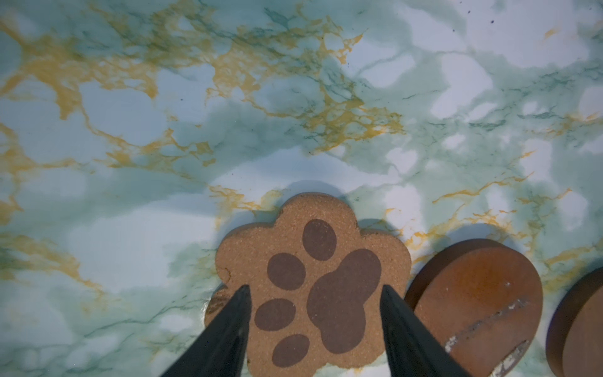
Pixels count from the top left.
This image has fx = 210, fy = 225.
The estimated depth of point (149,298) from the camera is 5 inches.
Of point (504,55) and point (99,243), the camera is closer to point (99,243).
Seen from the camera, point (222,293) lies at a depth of 5 inches.
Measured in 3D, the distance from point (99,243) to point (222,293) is 3 inches.
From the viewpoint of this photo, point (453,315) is 6 inches away.
